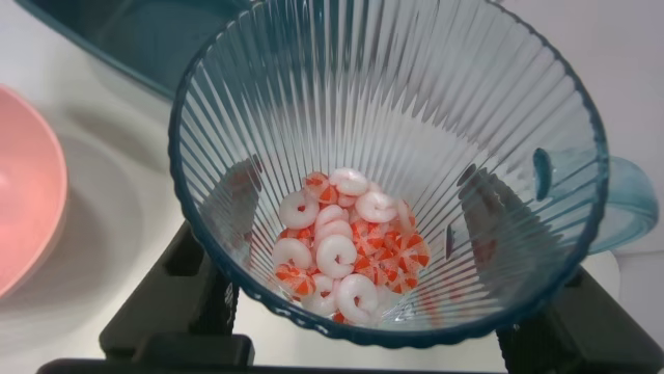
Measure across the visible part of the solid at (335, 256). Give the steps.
True size ≈ 1.5 cm
Endpoints: (318, 265), (354, 247)
Size in pixels = √((354 - 318)² + (265 - 247)²) = 40 px
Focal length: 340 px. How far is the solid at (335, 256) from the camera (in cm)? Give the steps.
Depth = focal length × true size / size in pixels = 340 × 1.5 / 40 = 12.8 cm
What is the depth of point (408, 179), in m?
0.147
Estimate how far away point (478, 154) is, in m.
0.121
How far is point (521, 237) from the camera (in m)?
0.095
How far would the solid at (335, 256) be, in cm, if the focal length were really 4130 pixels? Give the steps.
Depth = focal length × true size / size in pixels = 4130 × 1.5 / 40 = 154.9 cm
